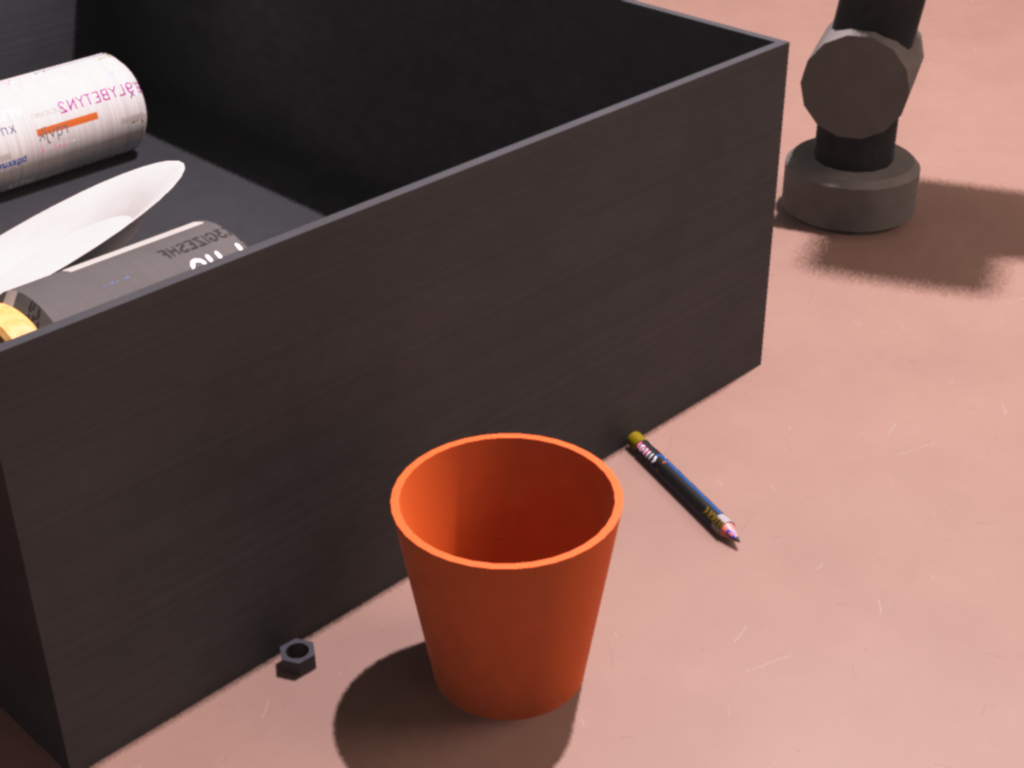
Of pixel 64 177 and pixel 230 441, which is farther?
pixel 64 177

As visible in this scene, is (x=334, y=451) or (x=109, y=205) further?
(x=109, y=205)

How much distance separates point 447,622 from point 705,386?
0.841 feet

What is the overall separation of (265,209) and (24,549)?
1.582 feet

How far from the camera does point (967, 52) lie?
3.869 ft

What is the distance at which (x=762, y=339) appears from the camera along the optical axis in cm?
75.8

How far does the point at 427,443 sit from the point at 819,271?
0.34 m

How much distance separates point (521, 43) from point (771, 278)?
0.20m

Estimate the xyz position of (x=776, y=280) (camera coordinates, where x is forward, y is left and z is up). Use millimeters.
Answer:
(847, -150, 59)

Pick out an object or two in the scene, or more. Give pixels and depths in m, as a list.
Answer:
- cup (504, 610): 0.509 m
- pen (683, 486): 0.661 m

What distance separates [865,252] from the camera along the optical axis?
876 mm

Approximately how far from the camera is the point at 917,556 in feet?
2.06

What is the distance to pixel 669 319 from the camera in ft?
2.27

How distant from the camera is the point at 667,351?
69.9cm

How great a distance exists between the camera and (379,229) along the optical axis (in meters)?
0.54

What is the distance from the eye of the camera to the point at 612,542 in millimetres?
523

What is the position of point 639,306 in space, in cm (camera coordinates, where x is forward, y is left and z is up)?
(66.9, -5.7, 3.5)

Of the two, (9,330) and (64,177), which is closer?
(9,330)
